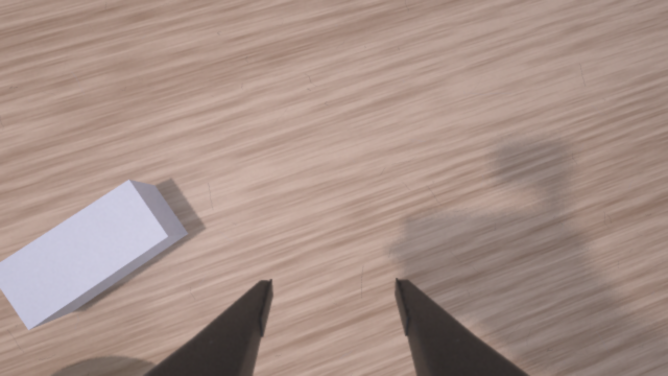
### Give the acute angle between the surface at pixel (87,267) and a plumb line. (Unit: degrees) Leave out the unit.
90

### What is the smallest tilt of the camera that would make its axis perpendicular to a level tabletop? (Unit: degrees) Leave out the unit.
7

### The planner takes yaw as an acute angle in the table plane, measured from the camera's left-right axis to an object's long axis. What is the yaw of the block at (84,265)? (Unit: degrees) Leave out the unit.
35

